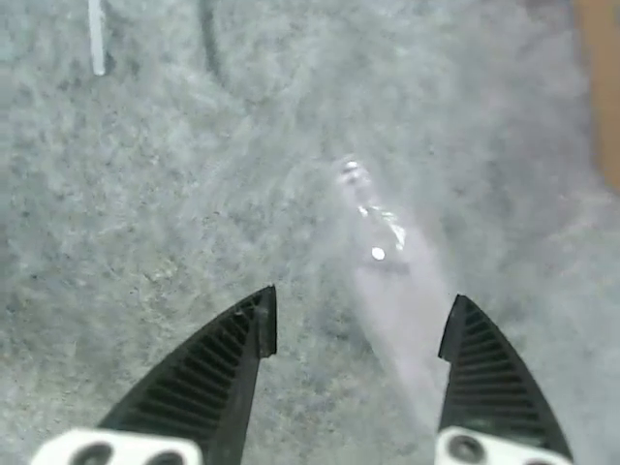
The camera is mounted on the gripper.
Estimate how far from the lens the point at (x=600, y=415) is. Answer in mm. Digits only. 291
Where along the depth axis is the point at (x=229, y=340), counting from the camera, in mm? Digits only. 110
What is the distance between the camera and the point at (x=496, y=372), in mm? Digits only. 96
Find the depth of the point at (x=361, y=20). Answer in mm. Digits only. 169
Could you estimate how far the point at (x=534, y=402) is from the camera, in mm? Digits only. 87
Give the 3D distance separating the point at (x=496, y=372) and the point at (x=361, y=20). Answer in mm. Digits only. 136
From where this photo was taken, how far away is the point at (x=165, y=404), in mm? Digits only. 87
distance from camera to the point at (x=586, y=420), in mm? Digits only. 291
